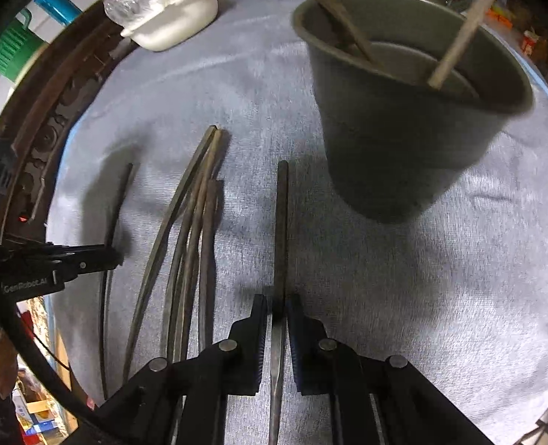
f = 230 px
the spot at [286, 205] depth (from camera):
14 centimeters.
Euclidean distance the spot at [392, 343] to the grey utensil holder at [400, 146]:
11 centimeters.
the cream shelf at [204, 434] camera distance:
Can't see any cream shelf.
